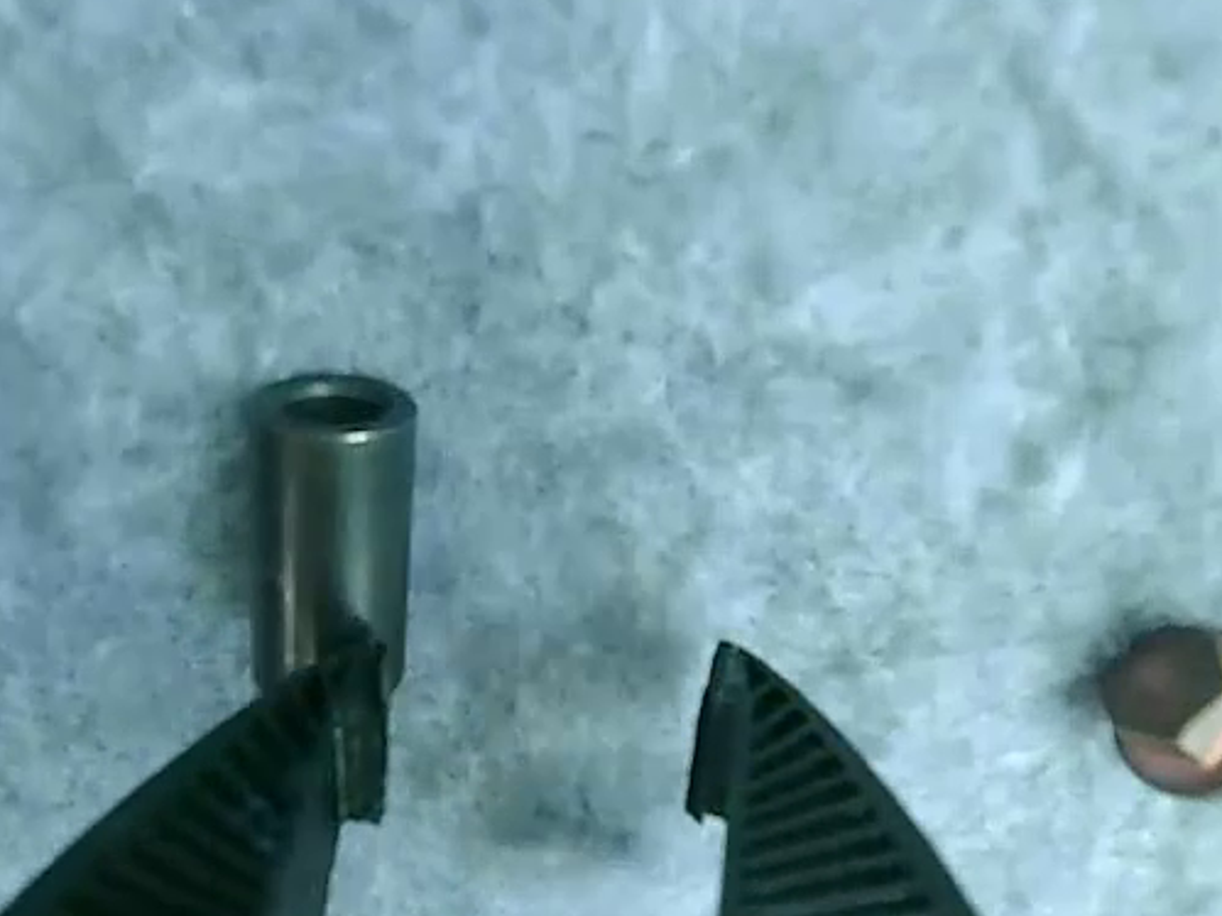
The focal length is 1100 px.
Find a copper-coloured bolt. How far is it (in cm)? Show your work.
Position in the image: (1169, 706)
Edges: (1162, 625), (1162, 789)
Span in pixels = 789 − 625 = 164 px
Real span ≈ 1.9 cm
Depth = focal length × real span ÷ span in pixels = 1100 × 1.9 ÷ 164 = 12.7 cm
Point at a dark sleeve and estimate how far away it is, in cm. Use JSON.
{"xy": [331, 522], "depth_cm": 11.6}
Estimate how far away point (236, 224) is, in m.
0.12
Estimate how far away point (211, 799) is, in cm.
10.0
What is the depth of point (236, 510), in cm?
13.2
